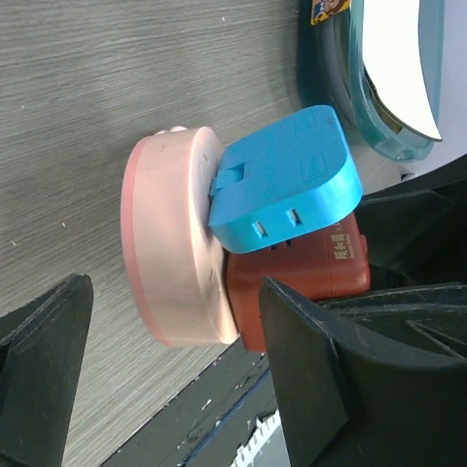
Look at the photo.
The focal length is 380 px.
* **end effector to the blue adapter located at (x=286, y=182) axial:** 0.7 inches
